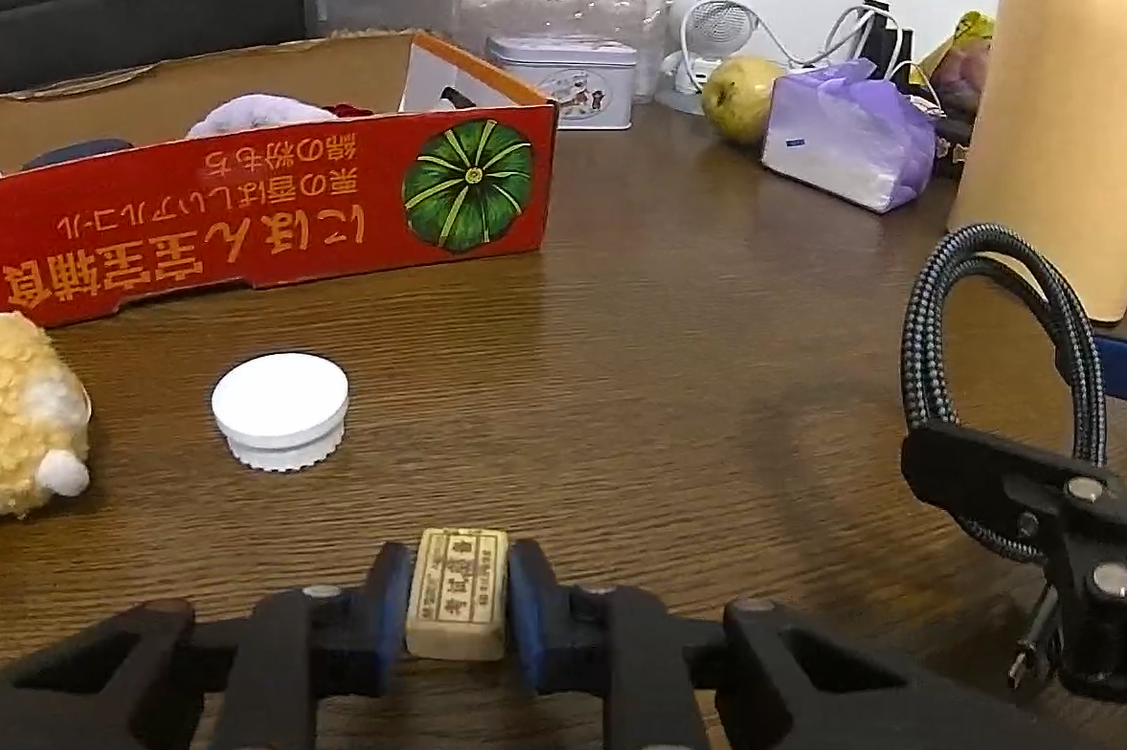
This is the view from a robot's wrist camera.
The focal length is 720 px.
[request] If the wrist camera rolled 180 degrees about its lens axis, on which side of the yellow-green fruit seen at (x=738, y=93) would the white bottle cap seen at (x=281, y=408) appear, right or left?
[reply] right
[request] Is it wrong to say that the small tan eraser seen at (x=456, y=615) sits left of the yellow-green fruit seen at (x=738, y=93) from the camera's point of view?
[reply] no
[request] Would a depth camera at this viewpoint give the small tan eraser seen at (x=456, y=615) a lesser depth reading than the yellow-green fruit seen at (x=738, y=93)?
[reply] yes
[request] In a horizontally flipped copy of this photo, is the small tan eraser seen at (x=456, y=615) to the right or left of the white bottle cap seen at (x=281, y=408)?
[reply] left
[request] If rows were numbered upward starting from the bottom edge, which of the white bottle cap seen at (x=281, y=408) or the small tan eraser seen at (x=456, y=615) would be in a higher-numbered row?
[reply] the white bottle cap
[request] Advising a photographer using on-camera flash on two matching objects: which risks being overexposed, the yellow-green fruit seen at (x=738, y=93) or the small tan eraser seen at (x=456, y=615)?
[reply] the small tan eraser
